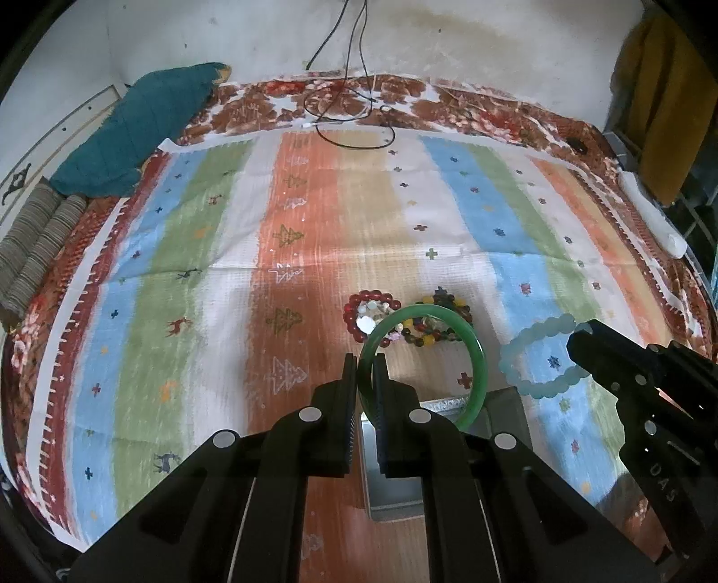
Prompt: Camera distance of pixel (291, 177) in inches? Leave out the unit.
Response: 17.1

Prompt: Report the depth value at pixel (338, 428). In inches, please. Leave out the unit.
Response: 2.9

Prompt: Distance between pixel (455, 377) and pixel (223, 415) please
In inches, please. Leave out the unit.
Response: 9.4

Prompt: how far between pixel (376, 249) and pixel (291, 177)
In inches, please. Leave out the unit.
Response: 8.5

Prompt: When you look at this photo, can you tell me which of the two, pixel (376, 249) or pixel (223, 415), is positioned farther away from the camera that took it?
Response: pixel (376, 249)

Prompt: Quick sanity check: pixel (455, 377) more than 5.7 inches out from the camera? Answer yes or no.
Response: Yes.

Prompt: Is it pixel (275, 308) or pixel (300, 376) that's closer to the camera?
Response: pixel (300, 376)

Prompt: distance from pixel (338, 428) to pixel (300, 376) in inches? Leave out the unit.
Response: 7.5

